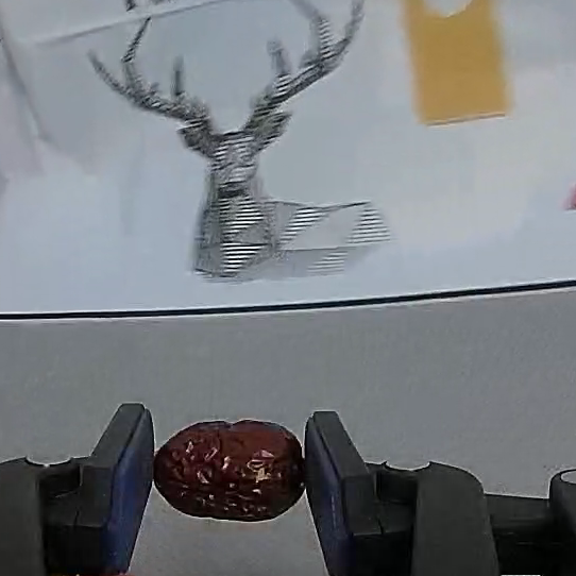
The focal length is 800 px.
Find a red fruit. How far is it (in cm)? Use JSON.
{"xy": [239, 471], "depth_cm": 12.9}
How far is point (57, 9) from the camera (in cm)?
55.9
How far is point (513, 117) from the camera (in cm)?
47.2
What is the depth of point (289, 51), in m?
0.528
